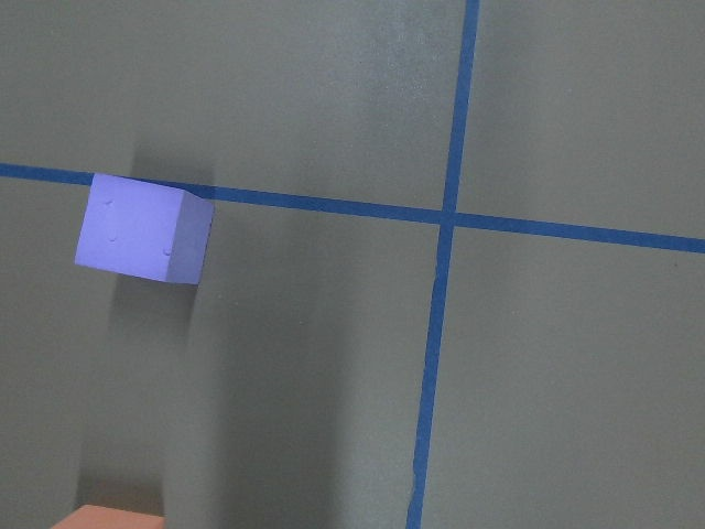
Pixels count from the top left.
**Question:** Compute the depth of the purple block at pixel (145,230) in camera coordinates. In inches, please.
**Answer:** 12.8 inches or so.

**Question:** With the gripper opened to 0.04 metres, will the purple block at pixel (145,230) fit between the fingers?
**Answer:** No

